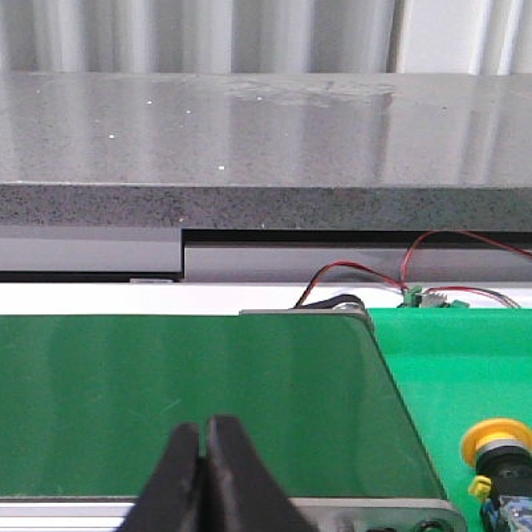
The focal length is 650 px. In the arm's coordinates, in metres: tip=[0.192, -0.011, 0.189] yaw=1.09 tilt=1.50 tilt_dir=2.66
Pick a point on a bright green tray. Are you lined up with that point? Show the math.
Bright green tray: at (523, 354)
Spot straight below the gripper: below the picture
Offset right in the picture ≈ 0.226 m
Offset up in the picture ≈ 0.317 m
Picture right, in the arm's axes = (cos(yaw), sin(yaw)) = (cos(1.09), sin(1.09)) = (0.462, 0.887)
Picture up, in the arm's axes = (-sin(yaw), cos(yaw)) = (-0.887, 0.462)
Move = offset right × picture right + offset up × picture up = 0.226 × (0.462, 0.887) + 0.317 × (-0.887, 0.462) = (-0.177, 0.347) m
Target = tip + move = (0.192, -0.011) + (-0.177, 0.347) = (0.015, 0.336) m
Distance to move = √((-0.177)² + 0.347²) = 0.390 m
Lined up (within 0.02 m)? 0.390 ≥ 0.02, so no
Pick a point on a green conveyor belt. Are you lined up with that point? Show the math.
Green conveyor belt: at (72, 401)
Spot straight below the gripper: below the picture
Offset right in the picture ≈ -0.066 m
Offset up in the picture ≈ 0.173 m
Picture right, in the arm's axes = (cos(yaw), sin(yaw)) = (cos(1.09), sin(1.09)) = (0.462, 0.887)
Picture up, in the arm's axes = (-sin(yaw), cos(yaw)) = (-0.887, 0.462)
Move = offset right × picture right + offset up × picture up = -0.066 × (0.462, 0.887) + 0.173 × (-0.887, 0.462) = (-0.184, 0.021) m
Target = tip + move = (0.192, -0.011) + (-0.184, 0.021) = (0.008, 0.010) m
Distance to move = √((-0.184)² + 0.021²) = 0.185 m
Lined up (within 0.02 m)? 0.185 ≥ 0.02, so no
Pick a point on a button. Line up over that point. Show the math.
Button: at (520, 499)
Spot straight below the gripper: below the picture
Offset right in the picture ≈ 0.146 m
Offset up in the picture ≈ 0.148 m
Picture right, in the arm's axes = (cos(yaw), sin(yaw)) = (cos(1.09), sin(1.09)) = (0.462, 0.887)
Picture up, in the arm's axes = (-sin(yaw), cos(yaw)) = (-0.887, 0.462)
Move = offset right × picture right + offset up × picture up = 0.146 × (0.462, 0.887) + 0.148 × (-0.887, 0.462) = (-0.064, 0.198) m
Target = tip + move = (0.192, -0.011) + (-0.064, 0.198) = (0.128, 0.187) m
Distance to move = √((-0.064)² + 0.198²) = 0.208 m
Lined up already (within 0.02 m)? 0.208 ≥ 0.02, so no
